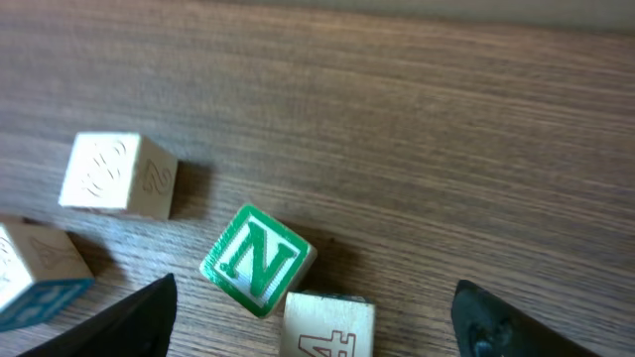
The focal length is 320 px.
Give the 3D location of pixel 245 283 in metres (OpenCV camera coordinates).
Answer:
(-0.023, 0.036, 0.108)

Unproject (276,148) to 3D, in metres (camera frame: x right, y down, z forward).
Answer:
(-0.018, -0.014, 0.153)

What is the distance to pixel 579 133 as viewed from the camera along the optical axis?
14.2cm

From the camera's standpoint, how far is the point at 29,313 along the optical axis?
12.7cm

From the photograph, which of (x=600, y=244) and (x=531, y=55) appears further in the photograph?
(x=531, y=55)

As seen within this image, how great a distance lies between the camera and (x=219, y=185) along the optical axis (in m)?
0.151

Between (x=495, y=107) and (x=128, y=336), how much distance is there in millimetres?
163

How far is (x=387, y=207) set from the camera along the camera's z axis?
0.463ft

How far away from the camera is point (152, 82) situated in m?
0.171

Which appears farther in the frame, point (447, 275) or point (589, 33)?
point (589, 33)

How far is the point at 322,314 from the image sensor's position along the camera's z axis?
0.104 m

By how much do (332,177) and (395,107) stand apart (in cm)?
4.5

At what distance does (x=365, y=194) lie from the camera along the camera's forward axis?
5.65 inches

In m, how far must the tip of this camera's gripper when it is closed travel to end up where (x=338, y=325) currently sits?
0.017

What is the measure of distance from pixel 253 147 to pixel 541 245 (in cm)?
13.2

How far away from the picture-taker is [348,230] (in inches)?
5.50

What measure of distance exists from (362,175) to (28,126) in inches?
7.02

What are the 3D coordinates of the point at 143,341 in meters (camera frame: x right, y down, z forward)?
(-0.043, 0.041, 0.079)

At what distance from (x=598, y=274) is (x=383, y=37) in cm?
14.0

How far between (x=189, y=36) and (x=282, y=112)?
7.3cm

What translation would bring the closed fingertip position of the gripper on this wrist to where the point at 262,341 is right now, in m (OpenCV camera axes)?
(-0.021, 0.032, 0.035)

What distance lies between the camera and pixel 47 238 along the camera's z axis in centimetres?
13.7

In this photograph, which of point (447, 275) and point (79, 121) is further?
point (79, 121)

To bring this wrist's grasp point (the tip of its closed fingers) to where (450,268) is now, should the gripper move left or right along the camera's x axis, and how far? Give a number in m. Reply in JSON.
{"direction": "right", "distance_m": 0.056}

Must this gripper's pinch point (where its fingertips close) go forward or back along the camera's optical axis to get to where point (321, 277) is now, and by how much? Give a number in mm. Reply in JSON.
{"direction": "forward", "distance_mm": 41}
